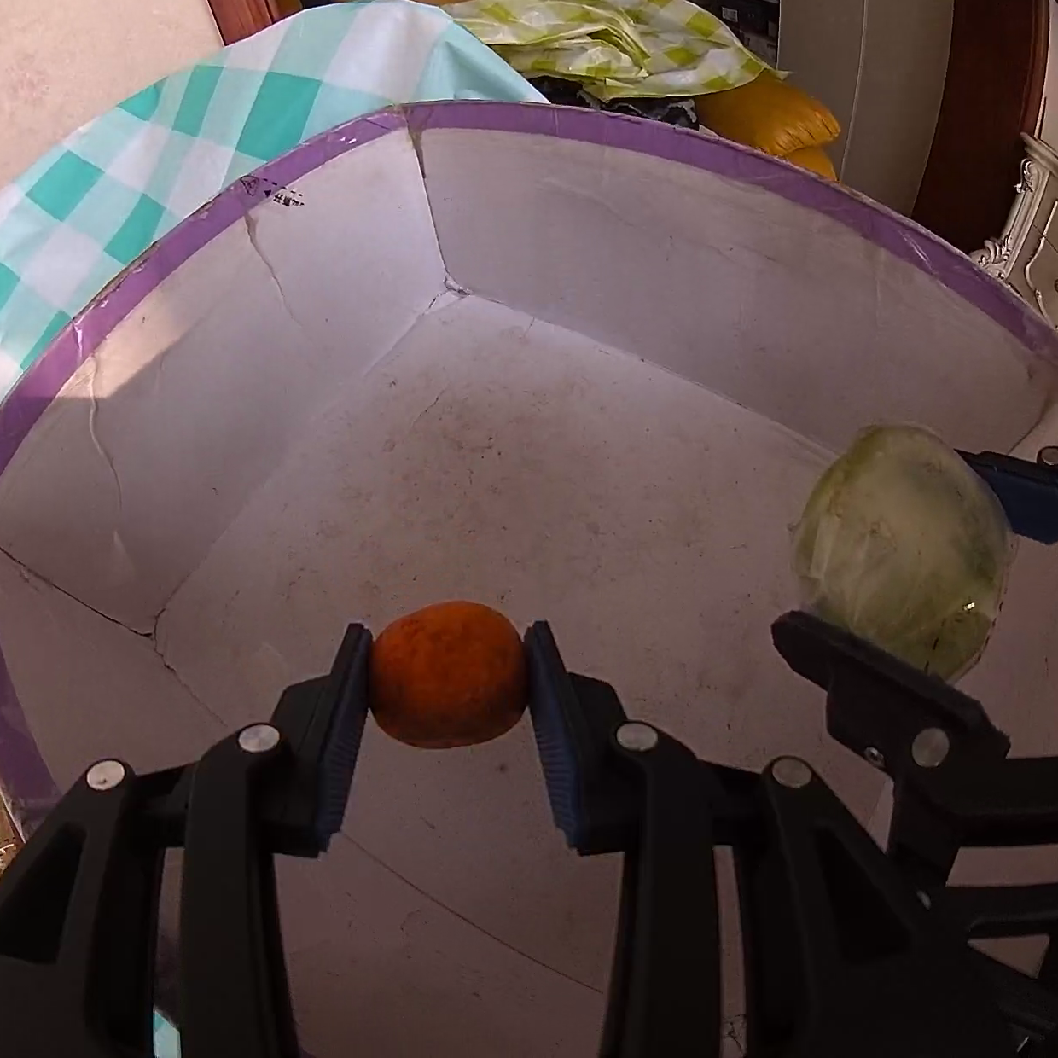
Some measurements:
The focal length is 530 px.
> The small orange fruit at (445,671) is staying where it is; to get the box at (540,363) there, must it go farther from the camera or closer to it?
Closer
> If someone slid the box at (540,363) over to the small orange fruit at (445,671), would it travel up or down in the frame?
Down
> Considering the gripper fingers open to 6 centimeters, is the small orange fruit at (445,671) too wide to fit between them? Return a boolean.
False
